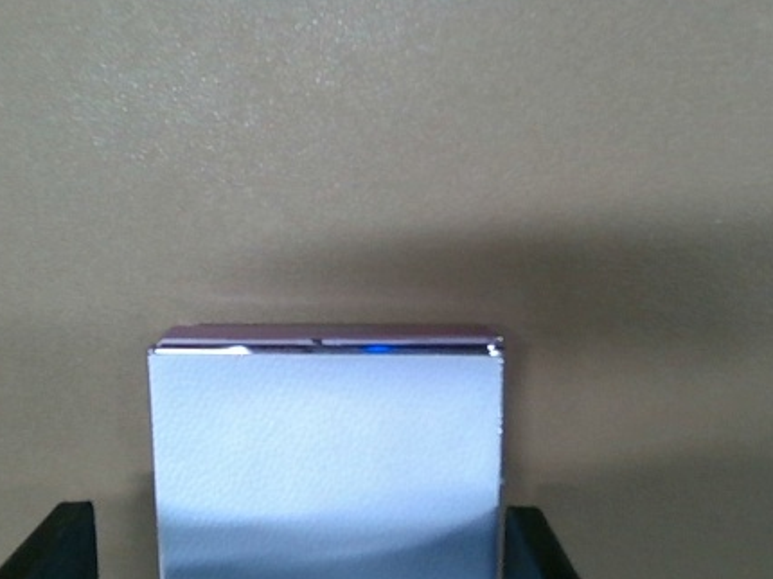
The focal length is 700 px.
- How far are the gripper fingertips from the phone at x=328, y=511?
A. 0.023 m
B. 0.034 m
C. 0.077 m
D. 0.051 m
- A. 0.023 m
